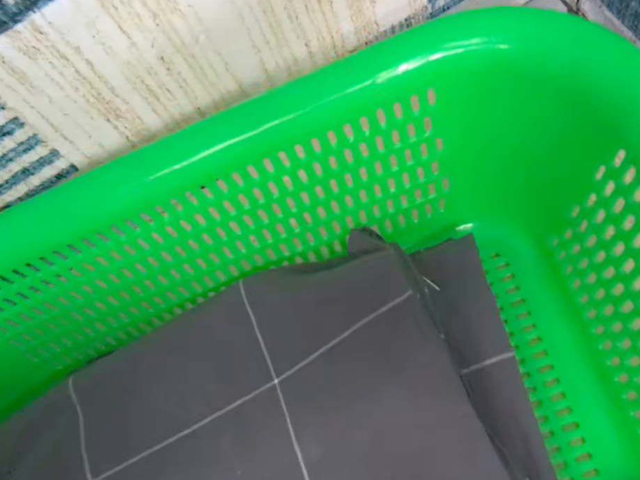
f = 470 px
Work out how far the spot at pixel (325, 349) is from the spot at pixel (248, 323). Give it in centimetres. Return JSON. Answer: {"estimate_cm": 4}
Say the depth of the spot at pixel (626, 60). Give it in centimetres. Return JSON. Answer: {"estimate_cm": 16}
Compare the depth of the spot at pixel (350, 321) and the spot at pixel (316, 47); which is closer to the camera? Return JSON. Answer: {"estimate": "spot at pixel (350, 321)"}
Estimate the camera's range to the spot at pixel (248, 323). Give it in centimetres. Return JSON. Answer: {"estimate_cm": 23}
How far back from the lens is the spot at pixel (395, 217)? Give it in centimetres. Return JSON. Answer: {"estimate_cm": 24}
